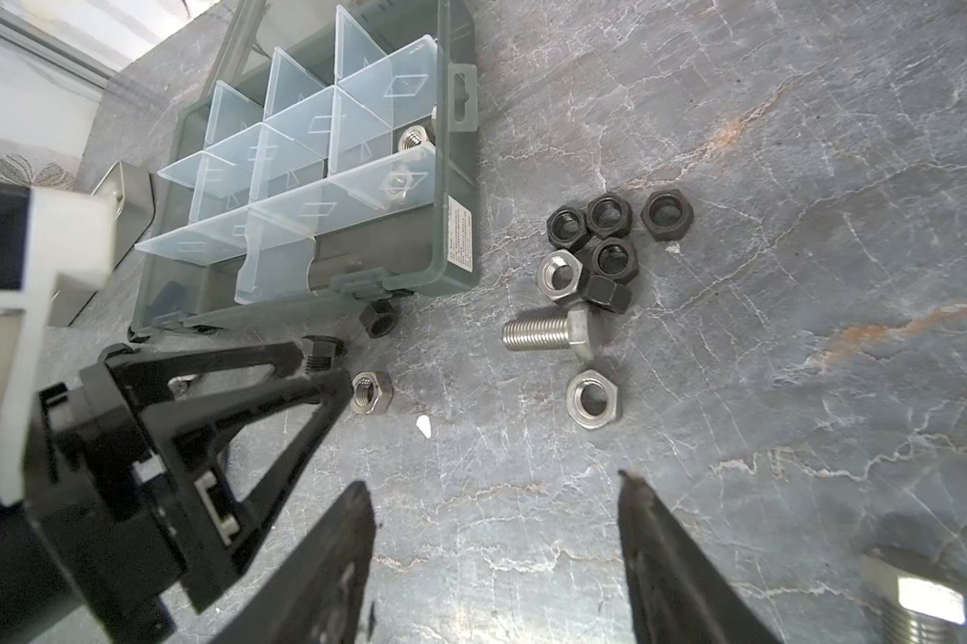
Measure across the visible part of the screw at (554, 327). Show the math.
Physical size ≈ 4.7 cm
Edges: (510, 320), (600, 335)
Size in pixels = √((600 - 510)² + (335 - 320)²) = 91 px
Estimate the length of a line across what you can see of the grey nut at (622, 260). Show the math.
Physical size ≈ 2.3 cm
Edges: (592, 250), (639, 267)
Size in pixels = √((639 - 592)² + (267 - 250)²) = 50 px
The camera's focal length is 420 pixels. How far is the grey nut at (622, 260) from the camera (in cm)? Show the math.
Distance = focal length × physical size / size in pixels = 420 × 2.3 / 50 = 19.3 cm
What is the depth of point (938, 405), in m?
0.146
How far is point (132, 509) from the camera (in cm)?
13.3
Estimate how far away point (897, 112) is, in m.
0.173
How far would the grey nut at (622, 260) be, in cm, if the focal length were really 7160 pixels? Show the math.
Distance = focal length × physical size / size in pixels = 7160 × 2.3 / 50 = 329.4 cm
